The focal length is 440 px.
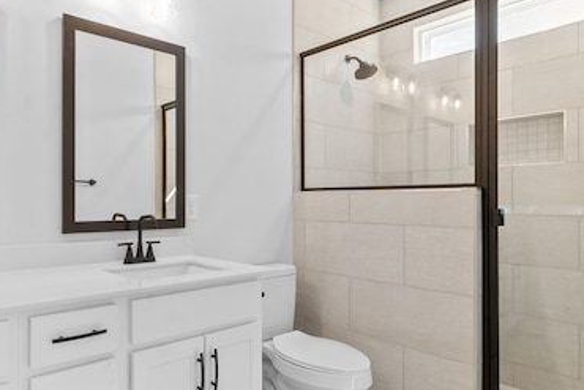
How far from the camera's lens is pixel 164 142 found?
2002mm

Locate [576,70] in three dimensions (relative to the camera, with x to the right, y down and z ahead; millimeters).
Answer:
(1362, -617, 2496)

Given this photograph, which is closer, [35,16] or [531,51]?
[35,16]

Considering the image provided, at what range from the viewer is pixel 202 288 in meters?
1.52

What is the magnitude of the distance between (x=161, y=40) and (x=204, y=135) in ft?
1.65

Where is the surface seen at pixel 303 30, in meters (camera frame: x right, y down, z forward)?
(0.05, -1.03, 2.82)

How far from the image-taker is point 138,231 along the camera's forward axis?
1.88 meters

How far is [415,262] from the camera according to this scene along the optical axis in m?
2.23

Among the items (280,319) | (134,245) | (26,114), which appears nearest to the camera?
(26,114)

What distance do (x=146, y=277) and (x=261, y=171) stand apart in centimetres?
99

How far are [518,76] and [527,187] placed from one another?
546 millimetres

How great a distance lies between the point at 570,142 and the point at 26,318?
8.28ft

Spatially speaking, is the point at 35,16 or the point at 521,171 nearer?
the point at 35,16

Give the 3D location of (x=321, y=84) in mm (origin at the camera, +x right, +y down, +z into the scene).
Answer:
(153, -693, 2841)

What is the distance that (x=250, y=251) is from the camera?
2.44 metres

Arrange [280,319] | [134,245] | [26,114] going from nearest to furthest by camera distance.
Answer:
[26,114], [134,245], [280,319]

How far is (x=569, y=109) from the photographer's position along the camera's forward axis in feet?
8.10

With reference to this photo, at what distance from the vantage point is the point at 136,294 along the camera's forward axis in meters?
1.31

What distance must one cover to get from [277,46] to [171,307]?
5.87 feet

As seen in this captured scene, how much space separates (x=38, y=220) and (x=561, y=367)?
8.64ft

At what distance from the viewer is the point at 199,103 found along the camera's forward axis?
2189mm

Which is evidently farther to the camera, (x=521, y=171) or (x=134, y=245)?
(x=521, y=171)

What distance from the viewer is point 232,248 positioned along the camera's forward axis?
92.1 inches
